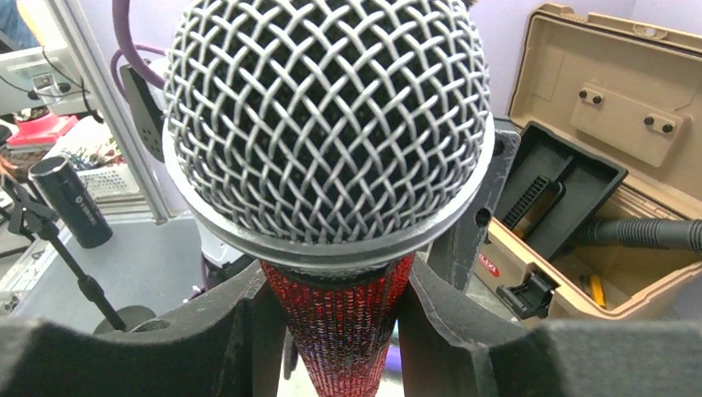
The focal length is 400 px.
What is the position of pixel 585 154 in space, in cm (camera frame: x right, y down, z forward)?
(39.8, -7.5, 66.3)

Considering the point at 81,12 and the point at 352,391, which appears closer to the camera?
the point at 352,391

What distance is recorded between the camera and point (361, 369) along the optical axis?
13.4 centimetres

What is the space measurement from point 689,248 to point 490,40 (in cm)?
48.0

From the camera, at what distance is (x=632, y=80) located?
61.8cm

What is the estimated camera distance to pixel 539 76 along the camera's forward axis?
784mm

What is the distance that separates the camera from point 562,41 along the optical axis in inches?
27.95

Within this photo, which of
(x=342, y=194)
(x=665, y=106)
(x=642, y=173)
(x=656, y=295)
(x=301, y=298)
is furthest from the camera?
(x=642, y=173)

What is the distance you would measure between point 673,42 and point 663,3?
0.184 metres

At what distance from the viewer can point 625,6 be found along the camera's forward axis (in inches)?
28.53

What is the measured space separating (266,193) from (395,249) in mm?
23

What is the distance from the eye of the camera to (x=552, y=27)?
0.716 meters

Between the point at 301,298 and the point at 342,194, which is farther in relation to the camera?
the point at 301,298

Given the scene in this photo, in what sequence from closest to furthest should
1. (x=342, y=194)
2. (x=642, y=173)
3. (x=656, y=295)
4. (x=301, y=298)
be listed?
(x=342, y=194), (x=301, y=298), (x=656, y=295), (x=642, y=173)

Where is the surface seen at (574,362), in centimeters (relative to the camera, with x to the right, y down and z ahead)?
(1.8, 1.3, 3.1)

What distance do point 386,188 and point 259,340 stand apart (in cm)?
5.4

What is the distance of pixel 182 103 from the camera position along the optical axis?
62 mm

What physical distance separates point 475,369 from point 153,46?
74.6cm

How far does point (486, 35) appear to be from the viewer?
2.473 feet

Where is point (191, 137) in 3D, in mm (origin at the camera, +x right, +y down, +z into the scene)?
(-25, -10, 63)

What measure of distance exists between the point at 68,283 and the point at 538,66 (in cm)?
105.5

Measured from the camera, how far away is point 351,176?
0.192 feet

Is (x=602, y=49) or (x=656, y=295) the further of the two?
(x=602, y=49)
